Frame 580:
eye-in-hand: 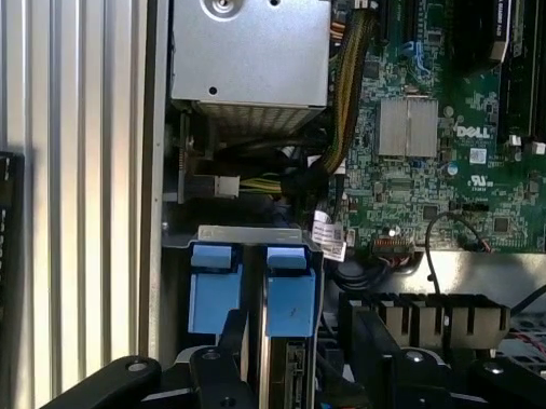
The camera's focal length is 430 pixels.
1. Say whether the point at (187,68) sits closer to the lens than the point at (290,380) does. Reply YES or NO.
YES.
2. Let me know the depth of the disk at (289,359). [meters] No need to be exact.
0.20m.
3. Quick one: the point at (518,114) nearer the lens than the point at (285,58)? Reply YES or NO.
NO.
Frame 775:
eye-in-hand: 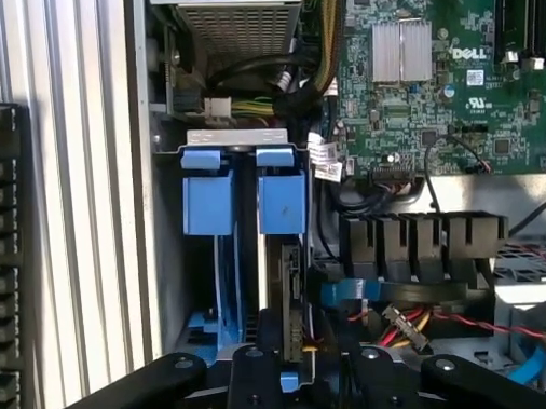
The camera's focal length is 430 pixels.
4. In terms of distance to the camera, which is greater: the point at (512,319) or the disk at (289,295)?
The point at (512,319).
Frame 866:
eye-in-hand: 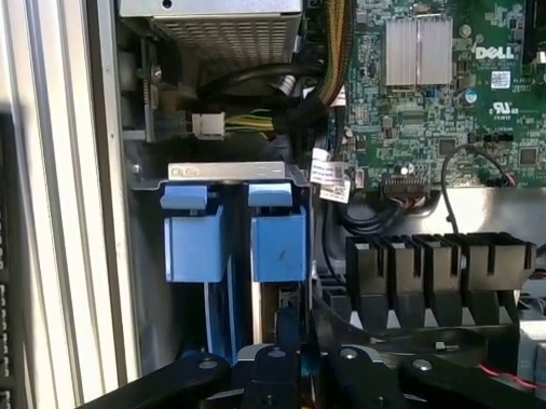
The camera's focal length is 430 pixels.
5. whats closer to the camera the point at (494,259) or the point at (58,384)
The point at (494,259).
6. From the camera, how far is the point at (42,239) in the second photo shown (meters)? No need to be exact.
0.35m.
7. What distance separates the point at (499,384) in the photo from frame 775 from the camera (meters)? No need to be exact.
0.09m.
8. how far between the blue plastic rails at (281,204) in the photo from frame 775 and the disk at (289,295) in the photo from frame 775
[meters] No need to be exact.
0.05m.
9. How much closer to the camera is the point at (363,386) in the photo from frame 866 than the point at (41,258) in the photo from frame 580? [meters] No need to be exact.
0.25m.
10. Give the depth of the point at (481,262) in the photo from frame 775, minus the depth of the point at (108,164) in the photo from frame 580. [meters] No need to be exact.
-0.07m.
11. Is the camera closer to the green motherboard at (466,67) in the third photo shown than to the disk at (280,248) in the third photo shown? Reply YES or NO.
NO.
